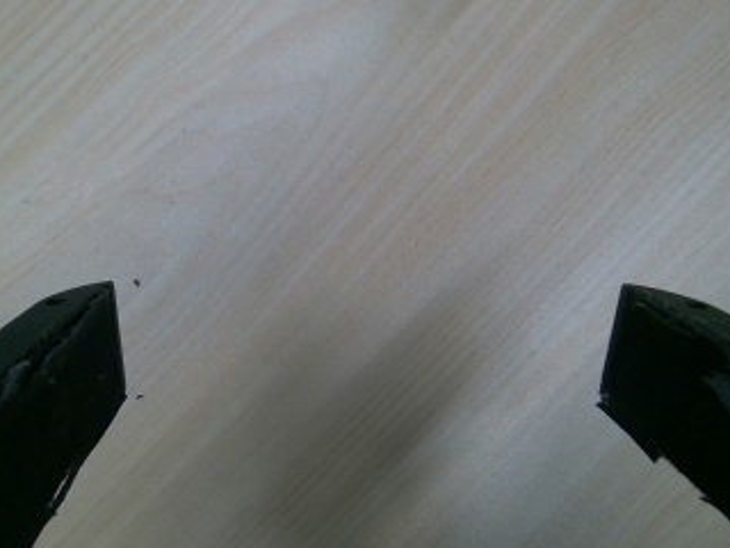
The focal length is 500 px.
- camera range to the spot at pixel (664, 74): 15.0 cm
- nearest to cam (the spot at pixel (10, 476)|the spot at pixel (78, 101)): the spot at pixel (10, 476)
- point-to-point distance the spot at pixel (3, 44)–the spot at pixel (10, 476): 14.7 cm
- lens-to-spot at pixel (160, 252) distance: 14.0 cm
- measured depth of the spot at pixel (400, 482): 13.7 cm
